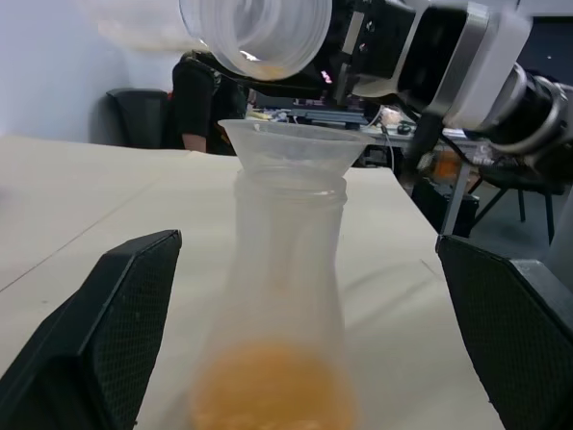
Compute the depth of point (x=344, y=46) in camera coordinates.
That's 6.7 in.
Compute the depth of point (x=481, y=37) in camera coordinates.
That's 6.6 in.
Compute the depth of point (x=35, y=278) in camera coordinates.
That's 12.4 in.
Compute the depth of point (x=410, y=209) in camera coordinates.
That's 22.7 in.
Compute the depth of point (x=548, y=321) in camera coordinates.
That's 2.5 in.
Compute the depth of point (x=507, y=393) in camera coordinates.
That's 2.8 in.
